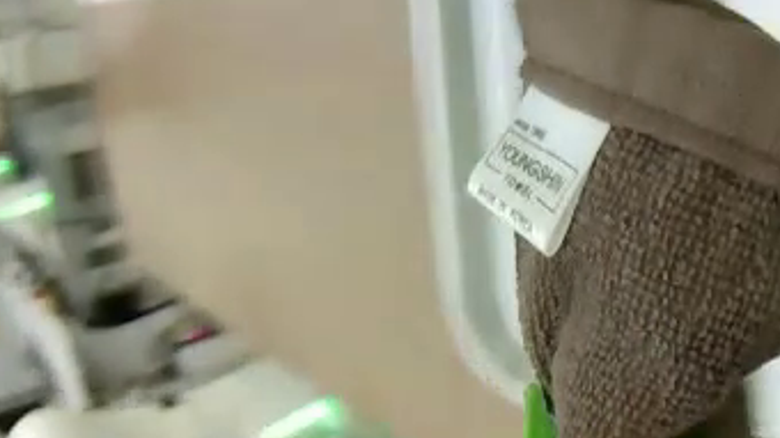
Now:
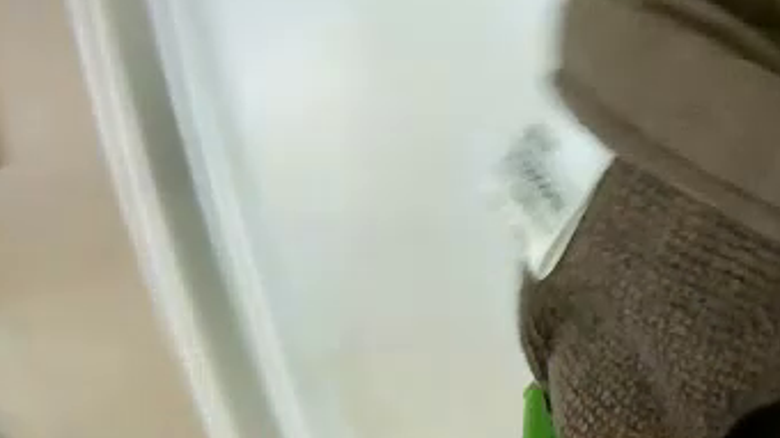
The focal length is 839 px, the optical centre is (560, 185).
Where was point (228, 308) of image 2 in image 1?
[472, 82]
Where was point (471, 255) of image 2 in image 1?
hidden
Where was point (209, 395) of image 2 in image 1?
[440, 151]
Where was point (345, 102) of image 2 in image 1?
out of view
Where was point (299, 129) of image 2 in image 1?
out of view
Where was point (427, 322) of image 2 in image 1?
hidden
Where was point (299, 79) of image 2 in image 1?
out of view
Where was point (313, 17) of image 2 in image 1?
out of view
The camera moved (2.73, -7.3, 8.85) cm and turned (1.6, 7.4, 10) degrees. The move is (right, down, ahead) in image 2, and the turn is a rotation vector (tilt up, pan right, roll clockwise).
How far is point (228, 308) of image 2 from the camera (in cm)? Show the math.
In image 1: (472, 82)
Lens distortion: too large to triangulate
Depth by eye ≈ 30.1 cm
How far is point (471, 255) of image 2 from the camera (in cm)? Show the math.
In image 1: hidden, so can't triangulate
Depth by eye ≈ 23.1 cm
